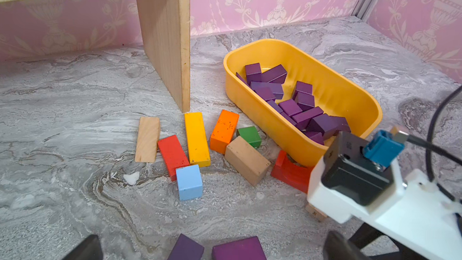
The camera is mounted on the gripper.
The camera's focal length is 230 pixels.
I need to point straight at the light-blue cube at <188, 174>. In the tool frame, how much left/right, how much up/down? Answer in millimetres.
33 millimetres left / 106 millimetres down
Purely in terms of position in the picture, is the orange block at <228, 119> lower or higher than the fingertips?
Higher
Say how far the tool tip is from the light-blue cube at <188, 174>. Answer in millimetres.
Around 197 millimetres
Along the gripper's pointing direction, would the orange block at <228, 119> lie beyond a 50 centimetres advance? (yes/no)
No
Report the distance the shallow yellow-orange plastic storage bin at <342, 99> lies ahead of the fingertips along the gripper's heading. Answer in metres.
Around 0.304 metres
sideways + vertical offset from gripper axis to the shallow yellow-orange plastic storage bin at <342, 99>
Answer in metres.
0.226 metres right / 0.069 metres down
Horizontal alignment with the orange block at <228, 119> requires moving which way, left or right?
Right
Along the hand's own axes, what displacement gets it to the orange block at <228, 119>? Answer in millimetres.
23 millimetres right / 78 millimetres down / 252 millimetres forward
